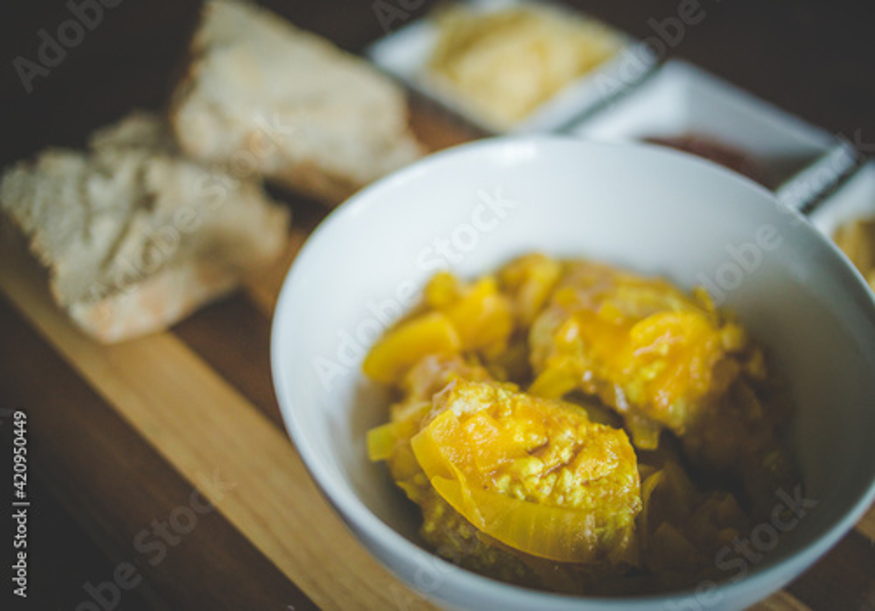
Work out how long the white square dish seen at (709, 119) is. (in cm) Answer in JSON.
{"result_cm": 8.5}
